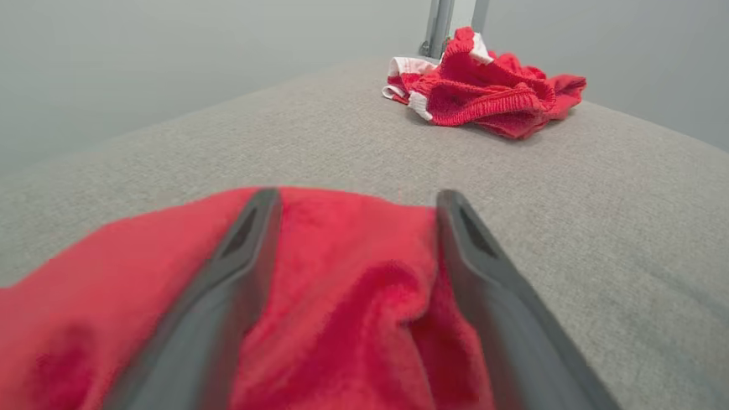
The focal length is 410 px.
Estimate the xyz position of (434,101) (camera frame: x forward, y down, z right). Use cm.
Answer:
(34.9, -9.0, 6.1)

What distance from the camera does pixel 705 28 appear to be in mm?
703

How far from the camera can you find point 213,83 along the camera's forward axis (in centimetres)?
66.6

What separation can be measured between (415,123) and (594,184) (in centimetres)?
15.1

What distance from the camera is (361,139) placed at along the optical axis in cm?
32.5

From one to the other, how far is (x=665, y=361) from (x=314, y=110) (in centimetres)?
30.6

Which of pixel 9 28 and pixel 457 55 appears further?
pixel 9 28

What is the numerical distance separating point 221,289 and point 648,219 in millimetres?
307

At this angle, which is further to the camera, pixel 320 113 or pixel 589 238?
pixel 320 113

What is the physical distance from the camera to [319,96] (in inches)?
15.72

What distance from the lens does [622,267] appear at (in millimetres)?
243

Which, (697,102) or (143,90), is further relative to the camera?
(697,102)

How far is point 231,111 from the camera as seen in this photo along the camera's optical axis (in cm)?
36.0

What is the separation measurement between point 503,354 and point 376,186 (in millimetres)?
209

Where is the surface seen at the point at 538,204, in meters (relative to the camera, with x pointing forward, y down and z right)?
(0.281, 0.000, 0.120)

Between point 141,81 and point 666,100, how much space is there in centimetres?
96.6

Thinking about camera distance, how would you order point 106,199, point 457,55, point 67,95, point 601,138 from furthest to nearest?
point 67,95 → point 601,138 → point 457,55 → point 106,199

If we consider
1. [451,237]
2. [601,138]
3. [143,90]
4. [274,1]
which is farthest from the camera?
[274,1]

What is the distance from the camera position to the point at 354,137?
327 mm

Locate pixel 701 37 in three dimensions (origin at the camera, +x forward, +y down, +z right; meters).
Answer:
(0.712, -0.311, 0.628)

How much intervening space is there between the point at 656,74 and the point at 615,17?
0.143 m

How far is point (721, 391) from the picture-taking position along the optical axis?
187 millimetres

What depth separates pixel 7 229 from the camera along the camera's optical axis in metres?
0.219
